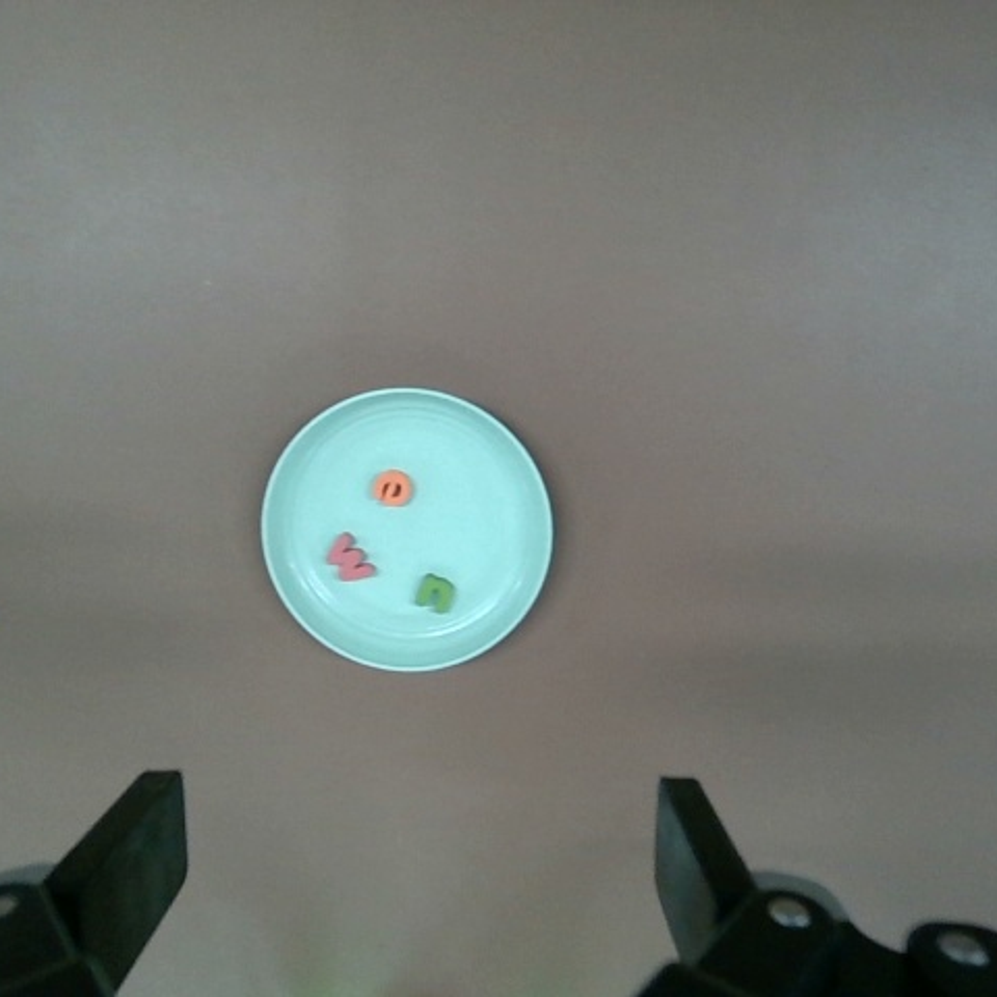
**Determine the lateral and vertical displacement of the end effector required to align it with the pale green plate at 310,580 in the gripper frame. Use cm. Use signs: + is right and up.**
(-10.6, -4.4)

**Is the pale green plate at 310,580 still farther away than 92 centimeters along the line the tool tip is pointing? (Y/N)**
N

